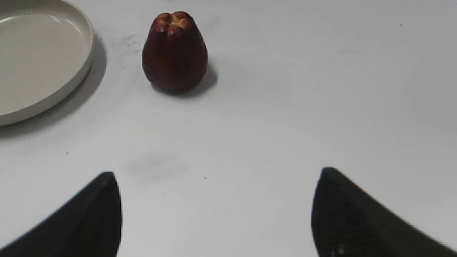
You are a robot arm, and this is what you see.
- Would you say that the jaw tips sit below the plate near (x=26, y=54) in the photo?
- yes
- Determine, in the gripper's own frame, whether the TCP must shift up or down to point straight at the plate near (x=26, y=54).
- down
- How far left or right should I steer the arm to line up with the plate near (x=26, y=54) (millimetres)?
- 225 millimeters to the left
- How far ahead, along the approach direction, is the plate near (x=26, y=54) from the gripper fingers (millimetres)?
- roughly 362 millimeters
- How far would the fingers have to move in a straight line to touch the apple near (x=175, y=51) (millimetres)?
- roughly 281 millimeters
